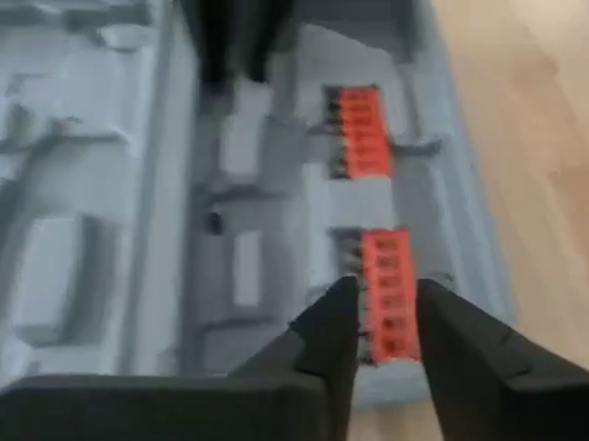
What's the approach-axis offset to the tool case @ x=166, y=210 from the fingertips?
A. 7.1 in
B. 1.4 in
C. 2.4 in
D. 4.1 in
C
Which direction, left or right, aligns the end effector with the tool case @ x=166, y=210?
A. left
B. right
A
